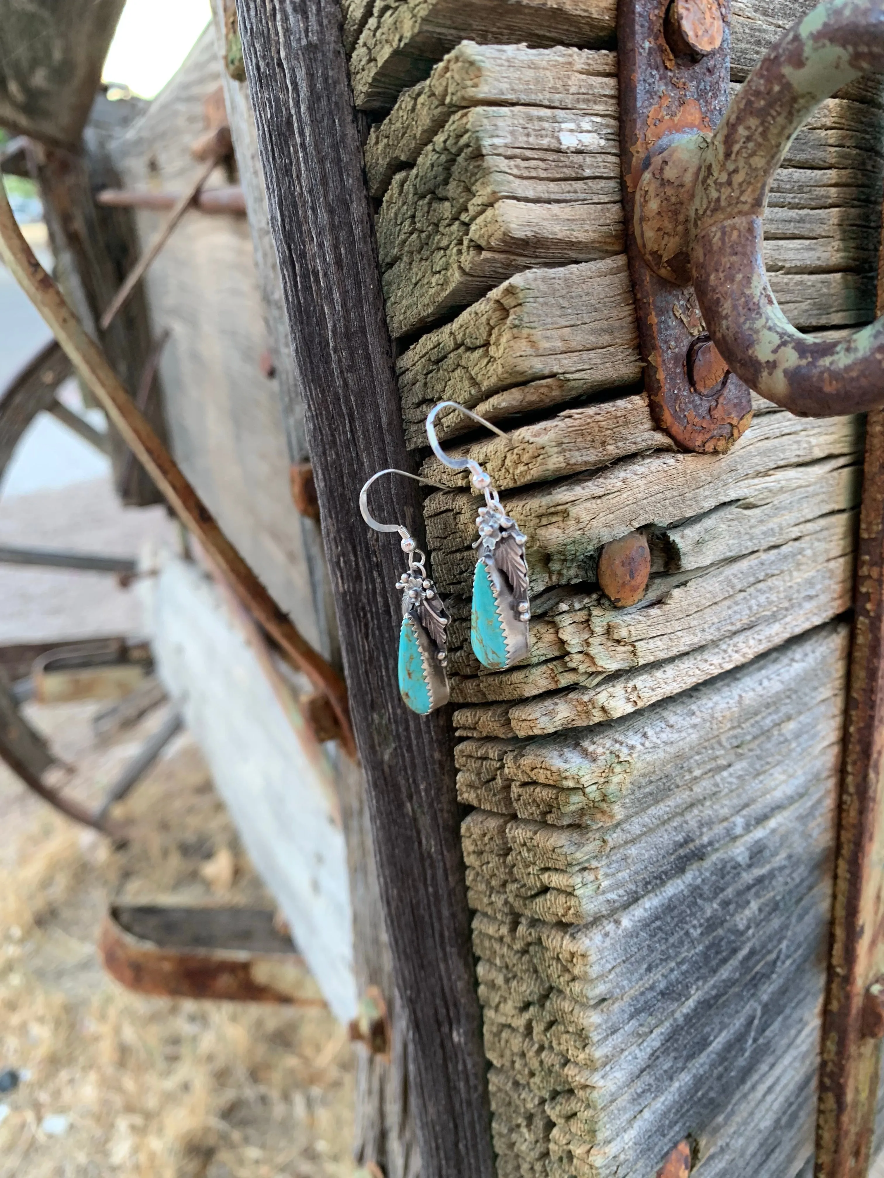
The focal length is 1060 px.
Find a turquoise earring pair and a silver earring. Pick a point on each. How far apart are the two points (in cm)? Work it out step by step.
Turquoise earring pair: pixel (487, 587), depth ~ 15.5 cm
Silver earring: pixel (493, 563), depth ~ 15.5 cm
Difference in the image plane ~ 0.4 cm
Depth difference = 15.5 - 15.5 = 0.0 cm
Distance = sqrt(difference in the image plane**2 + depth difference**2) = sqrt(0.4**2 + 0.0**2) = 0.4 cm
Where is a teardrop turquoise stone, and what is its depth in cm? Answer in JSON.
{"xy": [487, 622], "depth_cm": 15.6}
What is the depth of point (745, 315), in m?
0.142
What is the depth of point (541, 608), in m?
0.167
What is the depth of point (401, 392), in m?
0.175
